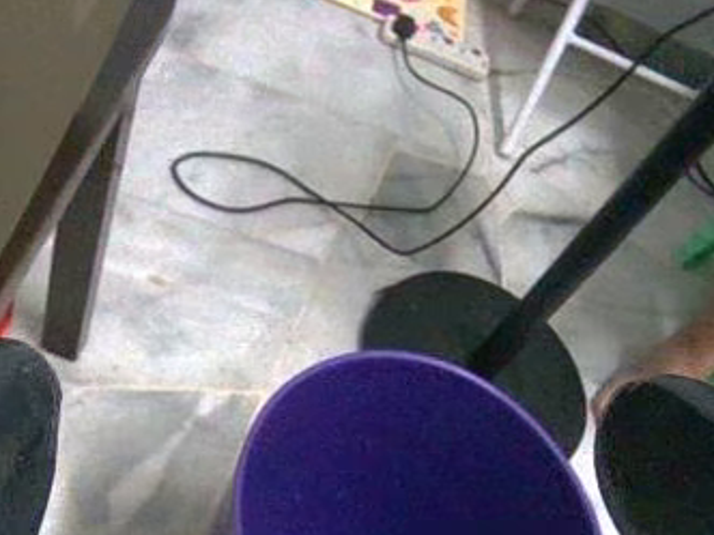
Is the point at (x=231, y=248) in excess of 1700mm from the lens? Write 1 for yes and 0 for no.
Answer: 0
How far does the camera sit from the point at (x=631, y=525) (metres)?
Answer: 0.098m
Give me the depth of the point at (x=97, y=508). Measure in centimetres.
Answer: 80.1cm
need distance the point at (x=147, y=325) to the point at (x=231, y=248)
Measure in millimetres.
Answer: 161mm
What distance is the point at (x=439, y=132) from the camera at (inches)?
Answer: 52.5in
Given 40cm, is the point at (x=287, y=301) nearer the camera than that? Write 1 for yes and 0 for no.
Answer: 0
